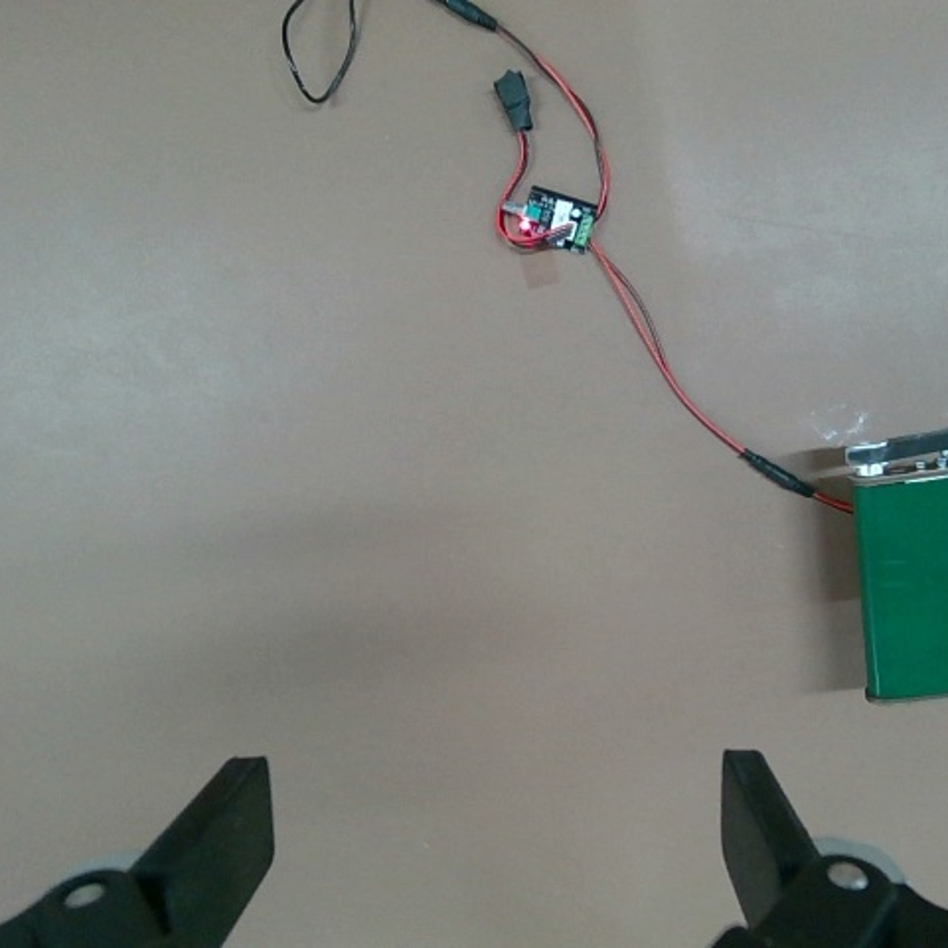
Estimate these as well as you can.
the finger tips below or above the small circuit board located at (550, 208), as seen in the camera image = below
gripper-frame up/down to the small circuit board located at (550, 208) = up: 221 mm
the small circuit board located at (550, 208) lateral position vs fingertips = right: 10 mm
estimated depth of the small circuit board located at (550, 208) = 535 mm
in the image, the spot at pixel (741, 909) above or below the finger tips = below
